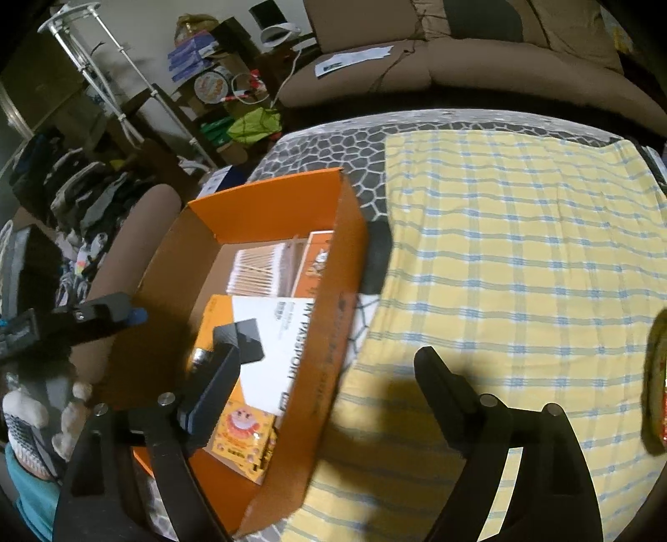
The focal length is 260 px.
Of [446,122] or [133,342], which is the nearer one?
[133,342]

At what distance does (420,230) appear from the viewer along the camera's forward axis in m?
0.251

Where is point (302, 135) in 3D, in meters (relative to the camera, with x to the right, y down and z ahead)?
(-0.051, -0.290, 0.471)

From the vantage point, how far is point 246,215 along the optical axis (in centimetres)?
29.9

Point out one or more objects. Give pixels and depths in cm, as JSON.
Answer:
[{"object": "yellow checked cloth", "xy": [521, 259], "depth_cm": 19.3}]

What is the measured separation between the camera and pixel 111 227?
0.618 m

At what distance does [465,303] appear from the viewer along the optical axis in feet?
0.649

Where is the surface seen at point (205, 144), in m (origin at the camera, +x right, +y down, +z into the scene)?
(-0.604, -0.651, 1.042)

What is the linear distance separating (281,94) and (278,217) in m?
0.883

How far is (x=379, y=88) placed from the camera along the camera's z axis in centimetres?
69.4

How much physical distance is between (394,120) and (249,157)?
1.150m

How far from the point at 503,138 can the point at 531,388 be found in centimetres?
33.8

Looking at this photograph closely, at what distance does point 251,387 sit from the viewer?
7.46 inches

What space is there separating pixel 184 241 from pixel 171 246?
22 mm

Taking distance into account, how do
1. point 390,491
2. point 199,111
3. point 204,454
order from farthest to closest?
point 199,111 → point 204,454 → point 390,491

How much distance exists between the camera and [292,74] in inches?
33.42

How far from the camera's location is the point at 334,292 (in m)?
0.182

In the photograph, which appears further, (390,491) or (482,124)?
(482,124)
